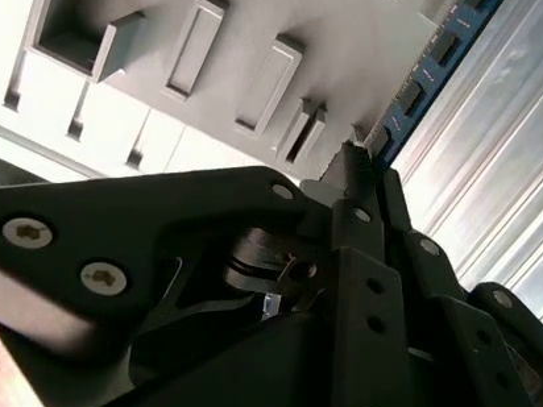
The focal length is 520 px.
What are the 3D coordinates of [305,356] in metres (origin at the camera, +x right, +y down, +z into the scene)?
(0.005, 0.024, 0.081)

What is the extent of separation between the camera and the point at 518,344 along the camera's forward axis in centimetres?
10.7

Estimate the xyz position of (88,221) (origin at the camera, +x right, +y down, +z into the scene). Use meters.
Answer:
(-0.029, 0.003, 0.087)

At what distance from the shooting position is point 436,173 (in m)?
0.335

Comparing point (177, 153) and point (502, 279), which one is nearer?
point (177, 153)

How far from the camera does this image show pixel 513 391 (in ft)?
0.265

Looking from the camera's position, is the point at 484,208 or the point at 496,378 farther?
the point at 484,208

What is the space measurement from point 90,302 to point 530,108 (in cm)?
30.9

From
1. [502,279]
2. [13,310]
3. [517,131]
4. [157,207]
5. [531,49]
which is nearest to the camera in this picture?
[13,310]

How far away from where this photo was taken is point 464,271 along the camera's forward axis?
14.57 inches

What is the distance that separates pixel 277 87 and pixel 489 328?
22.9 centimetres

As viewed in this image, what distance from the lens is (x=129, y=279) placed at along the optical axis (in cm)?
7.9

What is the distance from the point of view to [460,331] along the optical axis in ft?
0.300

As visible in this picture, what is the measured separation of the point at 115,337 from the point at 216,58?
0.835 feet

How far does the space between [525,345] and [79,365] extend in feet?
0.286

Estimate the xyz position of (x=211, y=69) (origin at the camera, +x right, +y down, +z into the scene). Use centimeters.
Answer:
(-3.4, -7.8, 31.0)

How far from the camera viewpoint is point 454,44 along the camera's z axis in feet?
0.473

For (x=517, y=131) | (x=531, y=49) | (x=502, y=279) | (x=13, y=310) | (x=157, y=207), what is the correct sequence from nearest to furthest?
1. (x=13, y=310)
2. (x=157, y=207)
3. (x=531, y=49)
4. (x=517, y=131)
5. (x=502, y=279)

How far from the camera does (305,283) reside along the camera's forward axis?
0.370ft

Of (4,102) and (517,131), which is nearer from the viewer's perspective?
(517,131)

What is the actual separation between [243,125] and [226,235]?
213 millimetres

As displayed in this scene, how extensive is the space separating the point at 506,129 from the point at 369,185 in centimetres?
21.3

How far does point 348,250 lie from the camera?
0.336 feet
